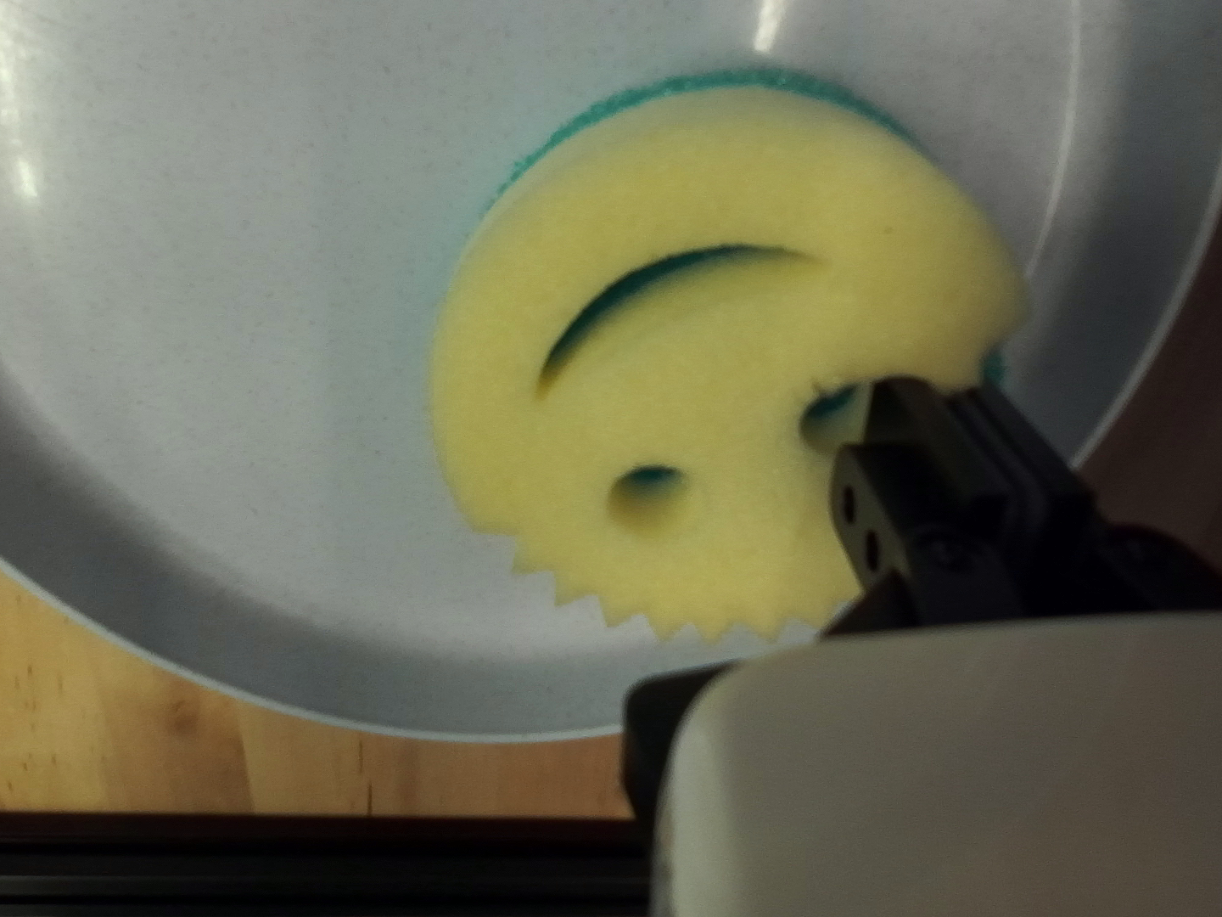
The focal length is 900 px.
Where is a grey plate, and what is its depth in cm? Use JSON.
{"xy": [183, 306], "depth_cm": 18.1}
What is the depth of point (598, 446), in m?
0.15
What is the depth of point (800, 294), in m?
0.14
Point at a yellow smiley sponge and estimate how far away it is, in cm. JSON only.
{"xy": [709, 341], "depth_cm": 14.3}
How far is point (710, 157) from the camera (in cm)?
13.0
